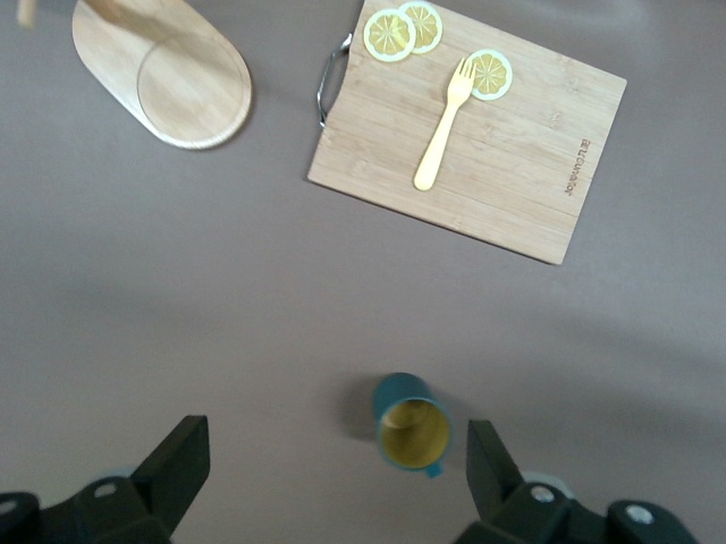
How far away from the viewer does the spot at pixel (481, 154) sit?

Relative to the camera, the spot at pixel (481, 154) sits at a depth of 52.4 cm.

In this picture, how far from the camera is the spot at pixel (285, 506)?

The distance from the camera to the spot at pixel (285, 506) is 56.5 cm.

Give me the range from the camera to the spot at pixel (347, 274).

Along the camera's viewing axis, the spot at pixel (347, 274) is 54.3 cm out.

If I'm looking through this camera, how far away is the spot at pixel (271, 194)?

The spot at pixel (271, 194) lies at roughly 52.8 cm from the camera.

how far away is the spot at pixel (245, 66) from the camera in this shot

The spot at pixel (245, 66) lies at roughly 50.2 cm from the camera.

